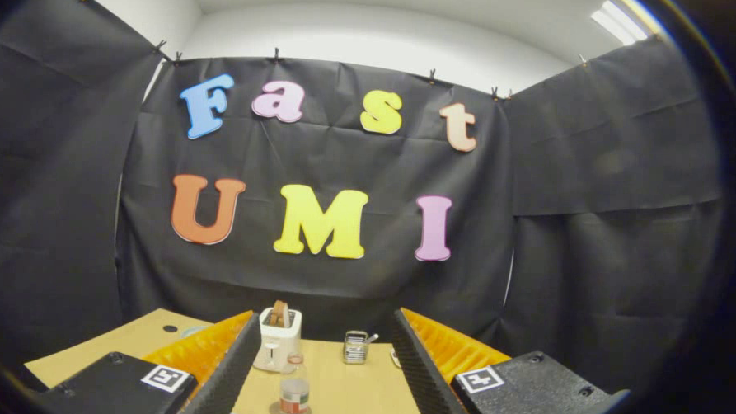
Between the small metal rack at (x=356, y=347) and the surface at (x=271, y=86), the lens is nearest to the small metal rack at (x=356, y=347).
Between the white toaster at (x=278, y=339) and the bottle at (x=293, y=390), the one lying at greater depth is the white toaster.
Measured from the camera, the surface at (x=114, y=109) is 26.6 in away.
Seen from the camera, the surface at (x=323, y=179) lies at a depth of 40.9 in.
The distance between the lens and the surface at (x=147, y=270) is 32.2 in.
Seen from the camera, the surface at (x=344, y=185) lies at a depth of 41.5 in.
